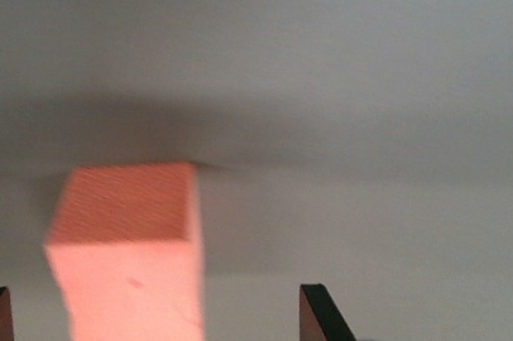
up/down move to align with the orange block at (x=125, y=235) (tool frame)	up 0.2 inches
the orange block at (x=125, y=235) offset from gripper (L/R)	left 0.6 inches
depth at the orange block at (x=125, y=235)	8.0 inches
